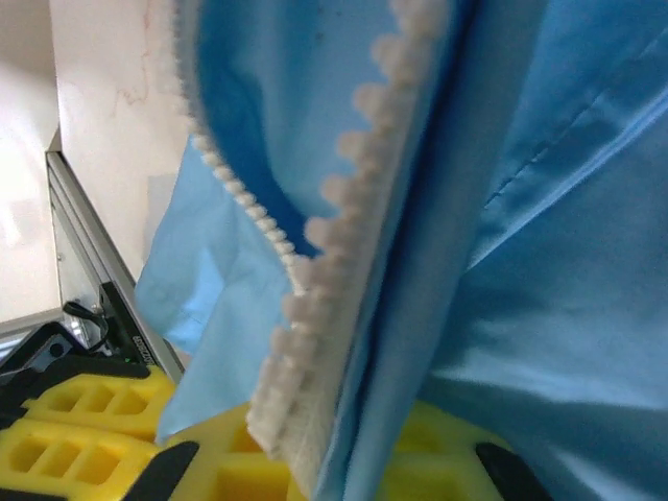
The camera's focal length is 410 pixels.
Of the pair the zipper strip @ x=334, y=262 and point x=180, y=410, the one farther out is point x=180, y=410.
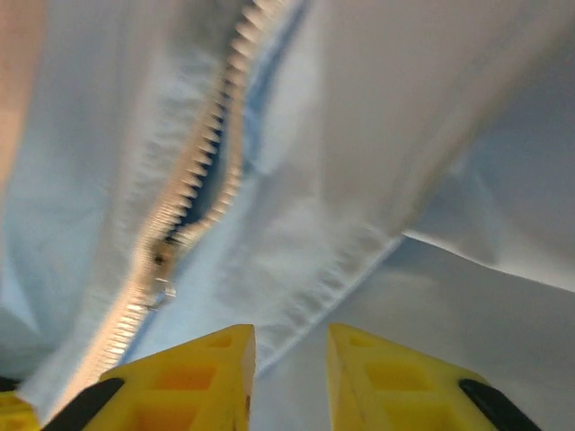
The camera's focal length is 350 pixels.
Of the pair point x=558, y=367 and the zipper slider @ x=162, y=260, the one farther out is the zipper slider @ x=162, y=260.
